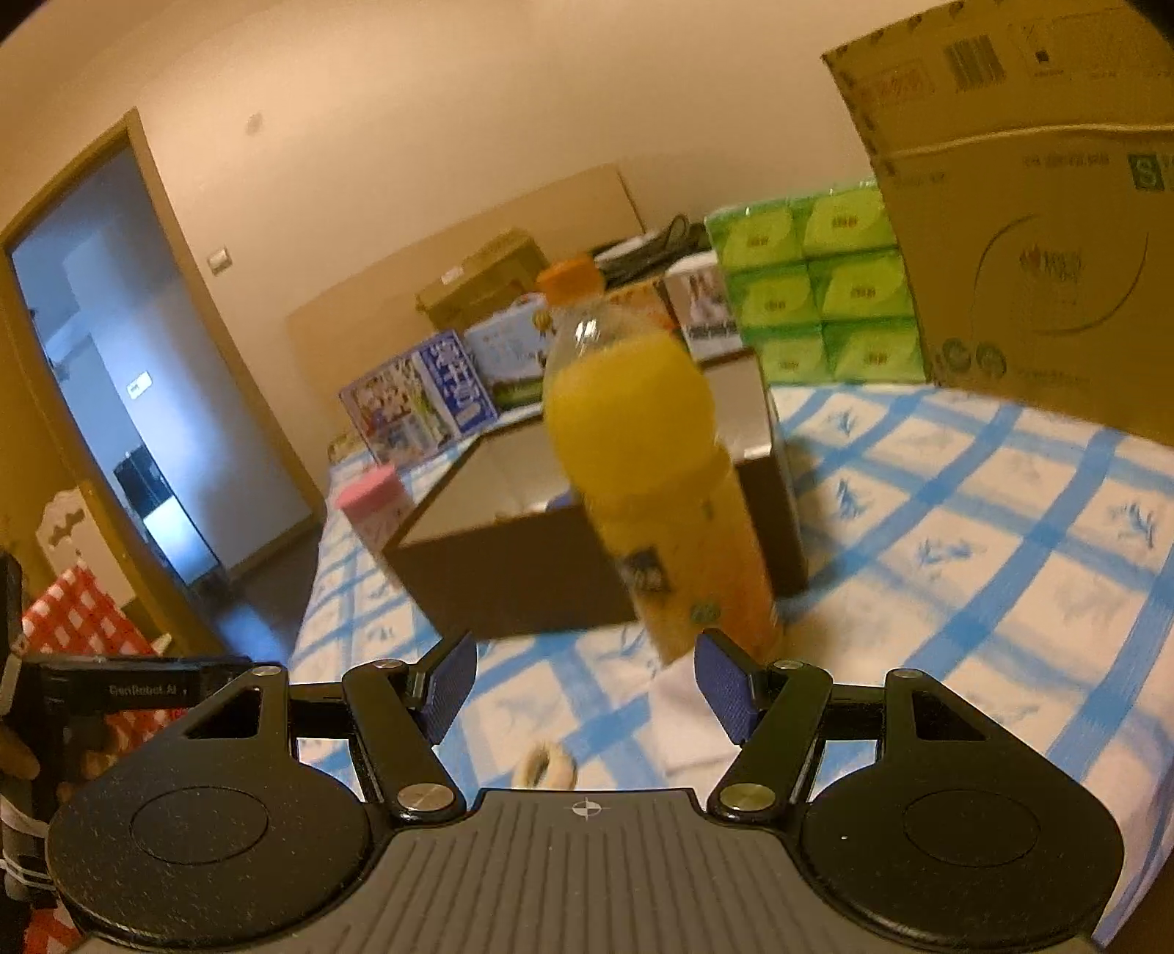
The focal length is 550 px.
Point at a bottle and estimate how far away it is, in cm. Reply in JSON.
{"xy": [625, 395], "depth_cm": 25.0}
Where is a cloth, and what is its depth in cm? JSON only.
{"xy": [984, 544], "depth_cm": 32.2}
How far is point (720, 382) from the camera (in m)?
0.550
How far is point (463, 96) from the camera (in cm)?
155.5
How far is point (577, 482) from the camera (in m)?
0.293
